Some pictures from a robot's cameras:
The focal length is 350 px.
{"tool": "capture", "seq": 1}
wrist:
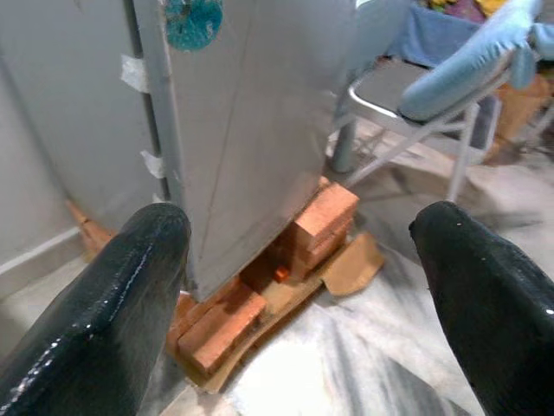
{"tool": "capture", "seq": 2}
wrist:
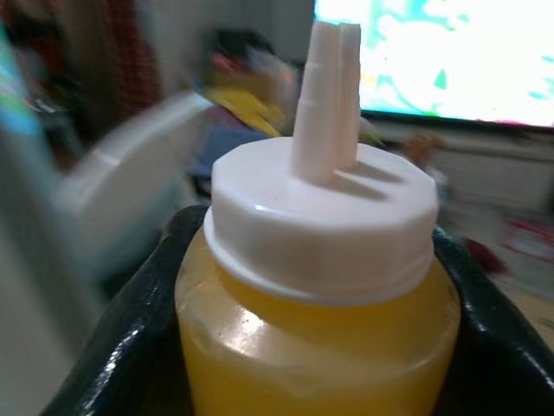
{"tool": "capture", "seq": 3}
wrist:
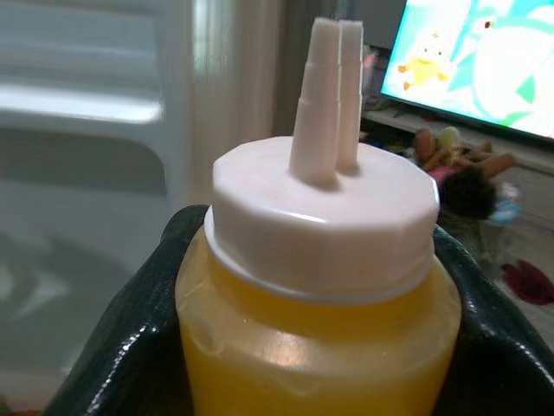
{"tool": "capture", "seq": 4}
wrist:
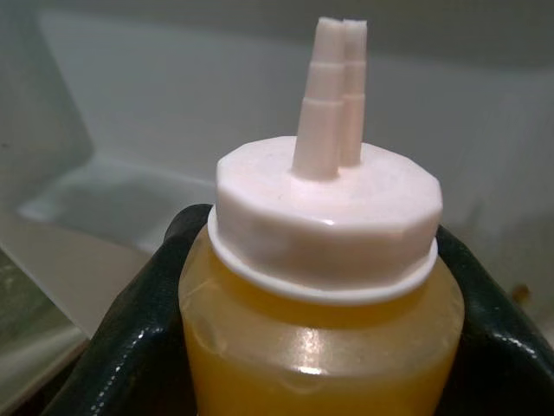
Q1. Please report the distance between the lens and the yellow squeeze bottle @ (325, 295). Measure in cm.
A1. 5.4 centimetres

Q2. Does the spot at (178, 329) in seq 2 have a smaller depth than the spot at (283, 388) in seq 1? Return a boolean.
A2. true

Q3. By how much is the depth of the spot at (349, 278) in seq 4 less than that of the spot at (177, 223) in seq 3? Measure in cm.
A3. 2.1 centimetres

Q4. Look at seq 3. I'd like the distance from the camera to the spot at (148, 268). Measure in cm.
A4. 6.4 centimetres

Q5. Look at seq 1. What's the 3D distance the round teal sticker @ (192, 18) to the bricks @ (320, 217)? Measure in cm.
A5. 61.5 centimetres

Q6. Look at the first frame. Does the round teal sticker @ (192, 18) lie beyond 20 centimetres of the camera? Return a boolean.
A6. true

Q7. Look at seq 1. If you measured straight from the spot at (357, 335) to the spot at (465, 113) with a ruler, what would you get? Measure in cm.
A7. 58.9 centimetres

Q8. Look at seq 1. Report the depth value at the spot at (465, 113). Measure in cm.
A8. 79.2 centimetres

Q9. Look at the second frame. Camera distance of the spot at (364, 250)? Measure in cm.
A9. 5.6 centimetres

